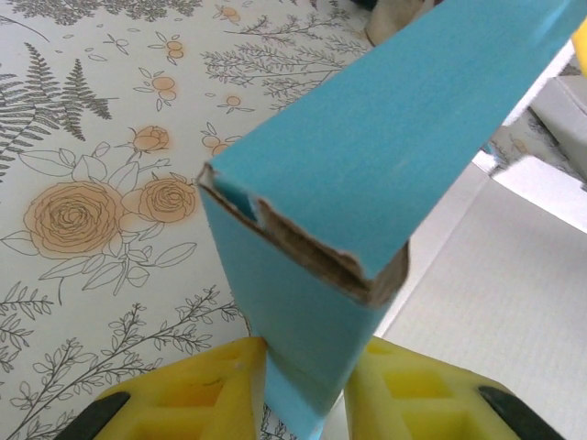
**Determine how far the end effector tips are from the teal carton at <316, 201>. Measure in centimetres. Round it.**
About 6cm.

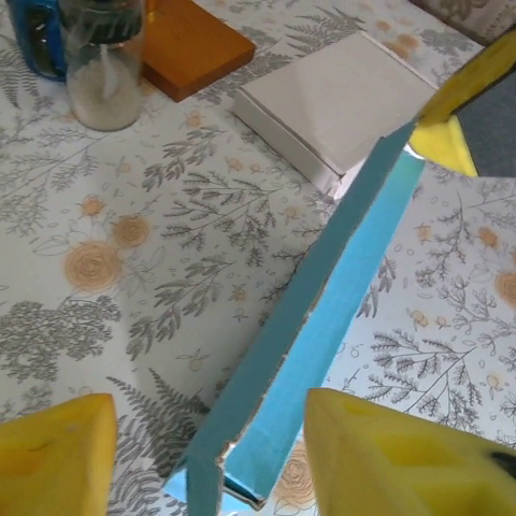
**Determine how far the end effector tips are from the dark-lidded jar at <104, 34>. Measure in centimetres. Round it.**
About 29cm.

